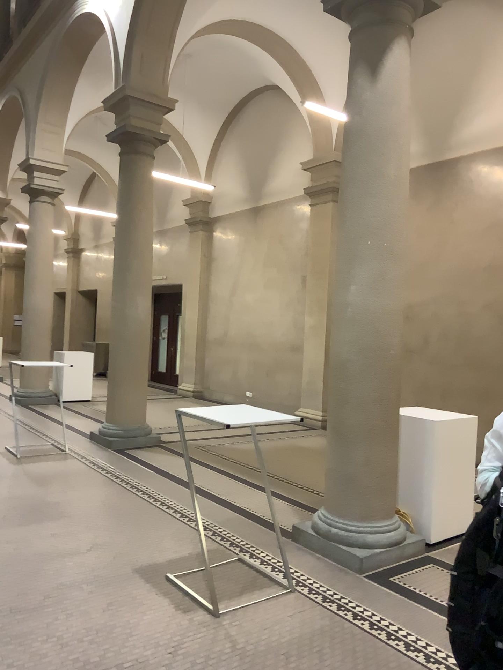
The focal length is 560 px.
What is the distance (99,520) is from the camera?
14.7 ft

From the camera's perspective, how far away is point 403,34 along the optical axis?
13.6 ft

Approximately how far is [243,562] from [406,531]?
128 centimetres

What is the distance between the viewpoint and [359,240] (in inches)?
162

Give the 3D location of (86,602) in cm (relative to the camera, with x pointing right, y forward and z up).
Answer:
(-94, 321, -158)

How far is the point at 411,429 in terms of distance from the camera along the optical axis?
4.51 m

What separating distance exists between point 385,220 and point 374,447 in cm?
165

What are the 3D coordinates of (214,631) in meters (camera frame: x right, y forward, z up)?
(-0.19, 3.01, -1.63)

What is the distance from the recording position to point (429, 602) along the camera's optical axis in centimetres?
344

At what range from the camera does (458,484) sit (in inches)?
182

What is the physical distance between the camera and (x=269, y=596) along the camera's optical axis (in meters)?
3.42

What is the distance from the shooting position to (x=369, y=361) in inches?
160

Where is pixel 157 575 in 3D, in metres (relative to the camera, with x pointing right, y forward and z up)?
(-0.60, 3.58, -1.59)

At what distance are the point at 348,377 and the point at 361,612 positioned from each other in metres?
1.57

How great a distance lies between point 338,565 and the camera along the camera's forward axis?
3879 mm

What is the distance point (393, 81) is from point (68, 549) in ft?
13.4

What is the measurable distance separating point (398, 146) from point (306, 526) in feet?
9.53
